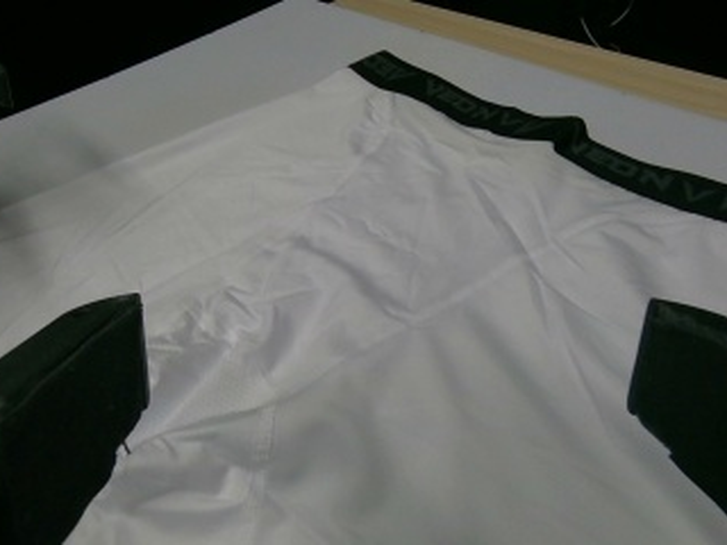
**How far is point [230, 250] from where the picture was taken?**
~28.8 centimetres

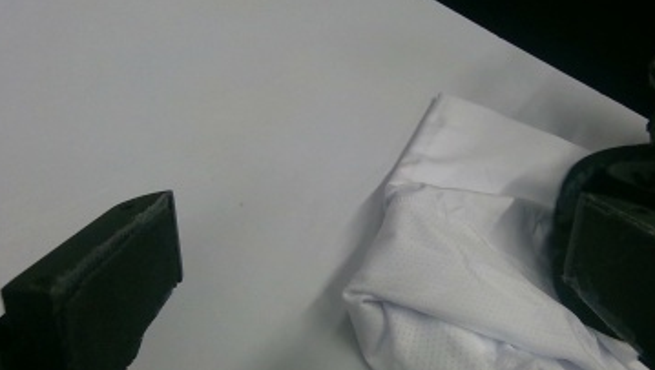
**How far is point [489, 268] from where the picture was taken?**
~17.8 centimetres

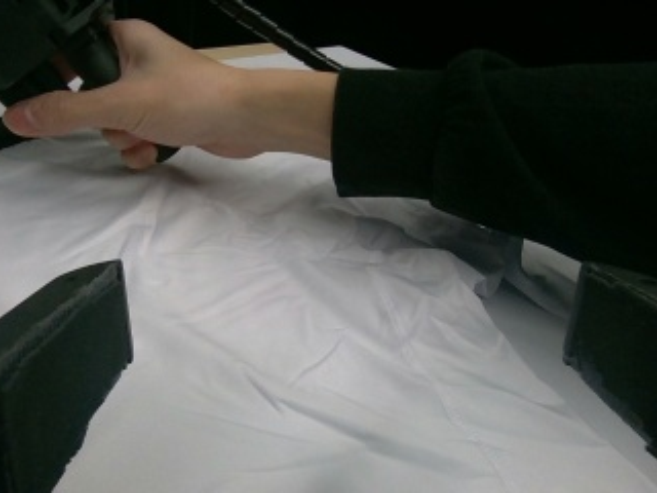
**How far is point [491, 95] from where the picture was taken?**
~23.1 centimetres

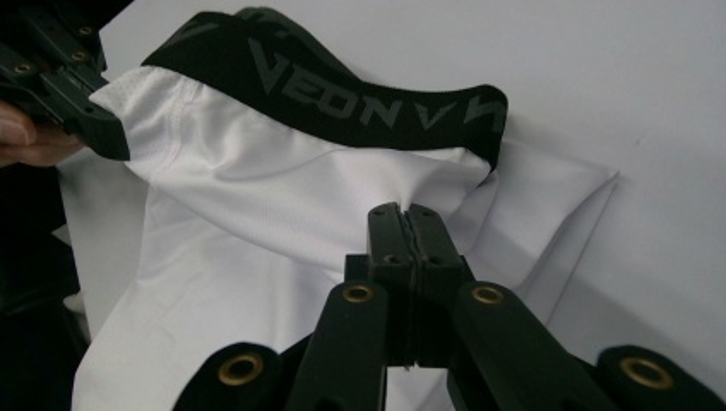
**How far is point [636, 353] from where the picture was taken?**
~5.6 centimetres

